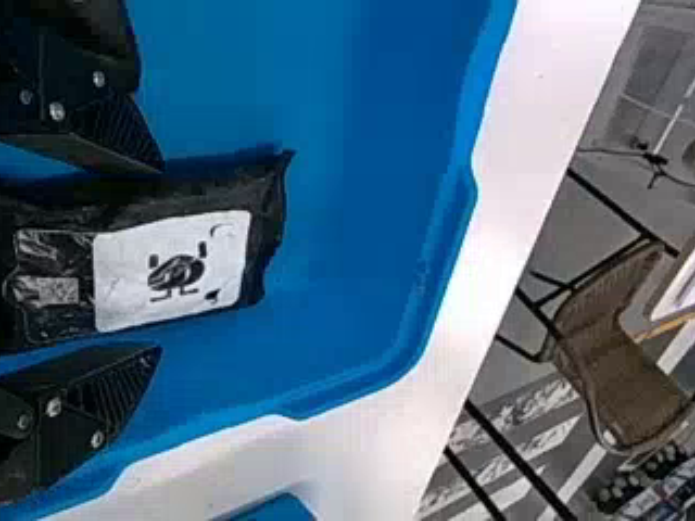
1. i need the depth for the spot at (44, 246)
Approximately 162mm.
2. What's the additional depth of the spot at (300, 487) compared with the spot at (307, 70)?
Approximately 237mm.
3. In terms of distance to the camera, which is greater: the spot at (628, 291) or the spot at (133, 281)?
The spot at (628, 291).
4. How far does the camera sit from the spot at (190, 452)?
Approximately 331mm.
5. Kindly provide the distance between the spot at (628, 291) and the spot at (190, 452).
Approximately 1636mm.
